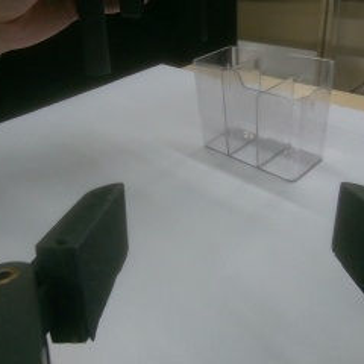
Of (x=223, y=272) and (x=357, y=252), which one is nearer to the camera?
(x=357, y=252)

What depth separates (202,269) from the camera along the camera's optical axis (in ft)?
0.812

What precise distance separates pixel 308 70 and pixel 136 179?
205mm

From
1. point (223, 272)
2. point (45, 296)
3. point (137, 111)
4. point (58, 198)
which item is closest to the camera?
point (45, 296)

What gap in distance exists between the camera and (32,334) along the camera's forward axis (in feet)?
0.163

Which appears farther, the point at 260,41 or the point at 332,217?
the point at 260,41

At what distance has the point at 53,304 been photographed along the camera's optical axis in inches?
2.71

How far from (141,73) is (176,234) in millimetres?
461

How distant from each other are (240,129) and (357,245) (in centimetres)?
25.4

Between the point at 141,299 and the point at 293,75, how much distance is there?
0.250 metres

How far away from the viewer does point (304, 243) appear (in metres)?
0.252

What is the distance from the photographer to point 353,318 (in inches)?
7.79

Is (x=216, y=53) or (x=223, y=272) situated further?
(x=216, y=53)

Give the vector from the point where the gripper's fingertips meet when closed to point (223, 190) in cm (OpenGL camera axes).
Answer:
(2.6, -0.2, -20.9)

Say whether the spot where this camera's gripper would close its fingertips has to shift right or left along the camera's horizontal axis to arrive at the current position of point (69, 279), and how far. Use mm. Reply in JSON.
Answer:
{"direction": "left", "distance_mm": 38}

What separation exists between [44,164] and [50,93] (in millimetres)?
577

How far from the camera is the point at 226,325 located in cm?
20.8

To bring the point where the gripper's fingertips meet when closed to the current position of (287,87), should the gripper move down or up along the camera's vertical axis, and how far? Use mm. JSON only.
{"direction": "up", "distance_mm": 100}

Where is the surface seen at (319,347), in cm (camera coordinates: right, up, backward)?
(8.0, -9.7, -18.7)

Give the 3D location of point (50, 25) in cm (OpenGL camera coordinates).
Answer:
(-11.4, 13.8, -29.4)

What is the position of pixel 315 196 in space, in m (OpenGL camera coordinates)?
(0.121, -0.013, -0.294)

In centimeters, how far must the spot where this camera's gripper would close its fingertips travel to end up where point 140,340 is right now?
14.2

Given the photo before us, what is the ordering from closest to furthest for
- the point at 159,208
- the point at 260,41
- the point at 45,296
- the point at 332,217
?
the point at 45,296 → the point at 332,217 → the point at 159,208 → the point at 260,41

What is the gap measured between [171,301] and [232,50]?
271 mm

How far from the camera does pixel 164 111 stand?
1.608 feet

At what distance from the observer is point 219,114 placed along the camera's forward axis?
0.344 m

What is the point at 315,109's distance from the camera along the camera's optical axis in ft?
0.940
